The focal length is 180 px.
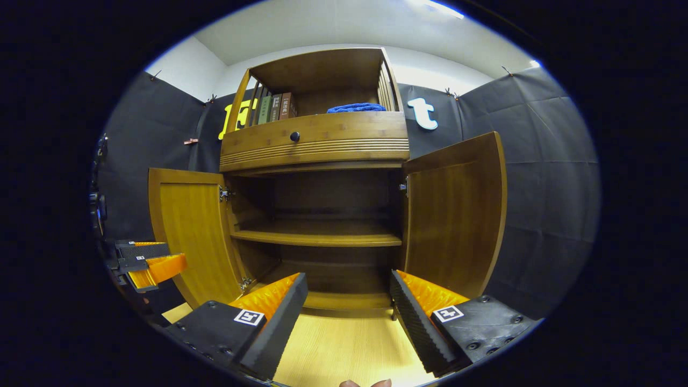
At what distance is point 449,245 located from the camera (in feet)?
0.733

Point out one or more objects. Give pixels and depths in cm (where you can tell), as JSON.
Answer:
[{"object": "pale floor", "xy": [344, 349]}, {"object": "blue cloth", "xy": [356, 108], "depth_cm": 47.7}, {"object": "inner shelf", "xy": [317, 236], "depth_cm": 49.2}, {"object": "shoe cabinet", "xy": [314, 140], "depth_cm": 40.2}]

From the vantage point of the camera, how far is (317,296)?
1.737 ft

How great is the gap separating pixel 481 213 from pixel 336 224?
0.523 m

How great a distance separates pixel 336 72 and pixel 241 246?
35.61 inches

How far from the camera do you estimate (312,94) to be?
30.25 inches

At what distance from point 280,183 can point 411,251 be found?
0.657 metres

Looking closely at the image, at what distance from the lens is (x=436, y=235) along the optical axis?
0.882 feet

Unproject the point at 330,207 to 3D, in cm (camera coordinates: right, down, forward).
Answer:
(-6.8, 5.1, 77.8)

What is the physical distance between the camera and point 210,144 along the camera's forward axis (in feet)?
2.548

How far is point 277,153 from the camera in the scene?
40.6 cm

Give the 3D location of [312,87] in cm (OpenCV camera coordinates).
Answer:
(-16.8, -64.4, 70.6)

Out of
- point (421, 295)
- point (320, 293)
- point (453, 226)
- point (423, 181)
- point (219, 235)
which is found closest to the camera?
point (421, 295)

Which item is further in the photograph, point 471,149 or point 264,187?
point 264,187

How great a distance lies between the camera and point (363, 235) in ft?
1.649

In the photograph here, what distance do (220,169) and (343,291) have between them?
2.112ft

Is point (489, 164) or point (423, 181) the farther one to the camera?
point (423, 181)

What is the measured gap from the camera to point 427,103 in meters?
0.969
